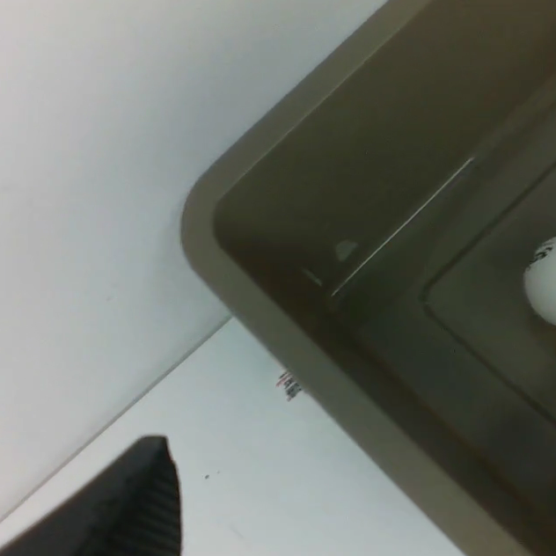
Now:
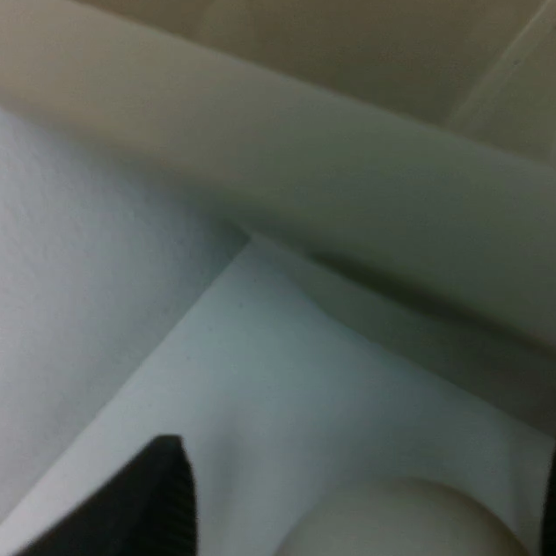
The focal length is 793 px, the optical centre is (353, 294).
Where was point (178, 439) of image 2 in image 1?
on the gripper
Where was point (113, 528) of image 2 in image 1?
on the gripper
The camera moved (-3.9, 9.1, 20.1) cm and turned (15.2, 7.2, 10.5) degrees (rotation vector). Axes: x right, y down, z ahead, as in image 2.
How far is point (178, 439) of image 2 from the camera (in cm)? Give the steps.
In image 1: it moves with the camera, so can't triangulate
Depth by eye ≈ 11.4 cm
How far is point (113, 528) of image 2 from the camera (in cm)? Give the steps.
In image 1: it moves with the camera, so can't triangulate
Depth by eye ≈ 8.8 cm
